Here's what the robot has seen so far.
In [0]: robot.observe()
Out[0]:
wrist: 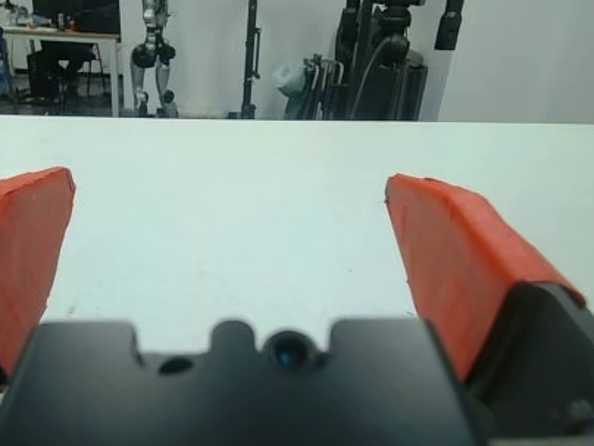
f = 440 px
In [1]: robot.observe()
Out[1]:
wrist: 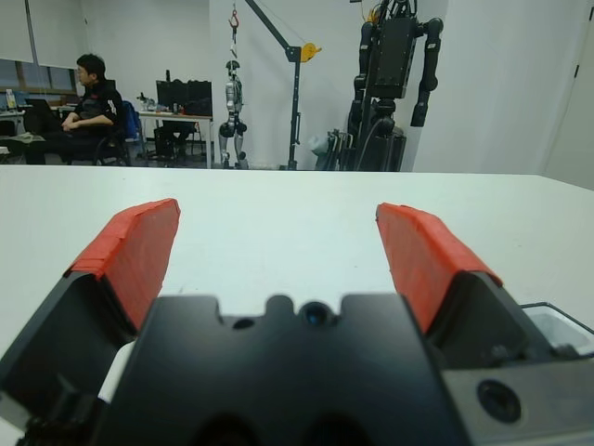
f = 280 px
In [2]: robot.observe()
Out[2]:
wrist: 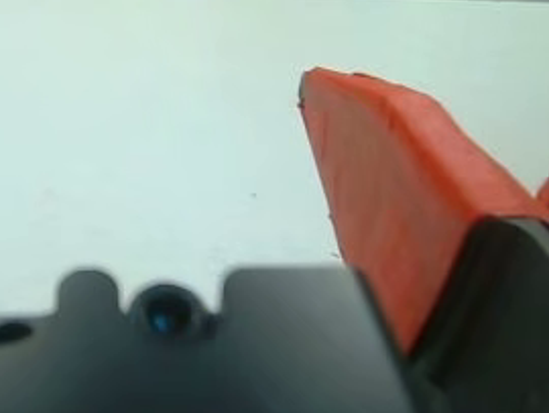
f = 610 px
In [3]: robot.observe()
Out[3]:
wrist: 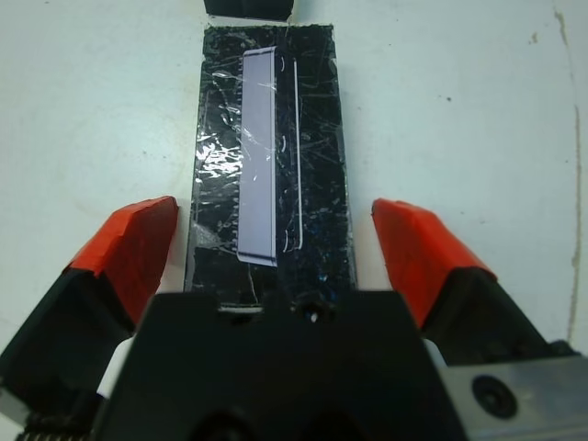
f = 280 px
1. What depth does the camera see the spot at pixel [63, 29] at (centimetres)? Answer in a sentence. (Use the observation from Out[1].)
Relative to the camera, the spot at pixel [63, 29] sits at a depth of 284 centimetres.
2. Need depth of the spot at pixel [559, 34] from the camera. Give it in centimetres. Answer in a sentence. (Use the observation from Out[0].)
Seen from the camera, the spot at pixel [559, 34] lies at a depth of 257 centimetres.
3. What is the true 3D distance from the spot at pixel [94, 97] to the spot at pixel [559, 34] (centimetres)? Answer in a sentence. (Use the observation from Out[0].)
The spot at pixel [94, 97] and the spot at pixel [559, 34] sit about 286 centimetres from each other.
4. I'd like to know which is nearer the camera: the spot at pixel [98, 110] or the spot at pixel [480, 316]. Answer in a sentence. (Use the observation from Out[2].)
Weighing the spot at pixel [98, 110] against the spot at pixel [480, 316] for camera distance, the nearer is the spot at pixel [480, 316].
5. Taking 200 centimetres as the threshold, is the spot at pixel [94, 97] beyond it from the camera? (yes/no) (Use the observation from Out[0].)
yes
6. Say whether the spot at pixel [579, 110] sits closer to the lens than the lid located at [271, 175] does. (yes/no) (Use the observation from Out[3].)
no
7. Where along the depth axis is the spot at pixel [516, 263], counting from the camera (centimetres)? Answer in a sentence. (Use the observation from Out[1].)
The image puts the spot at pixel [516, 263] at a depth of 30 centimetres.
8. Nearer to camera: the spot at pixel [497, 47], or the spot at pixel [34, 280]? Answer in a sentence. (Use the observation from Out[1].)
Looking at the spot at pixel [497, 47] and the spot at pixel [34, 280], the camera sits closer to the spot at pixel [34, 280].
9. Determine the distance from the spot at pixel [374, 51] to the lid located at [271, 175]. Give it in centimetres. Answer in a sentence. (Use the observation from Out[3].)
The direct distance between the spot at pixel [374, 51] and the lid located at [271, 175] works out to 10 centimetres.
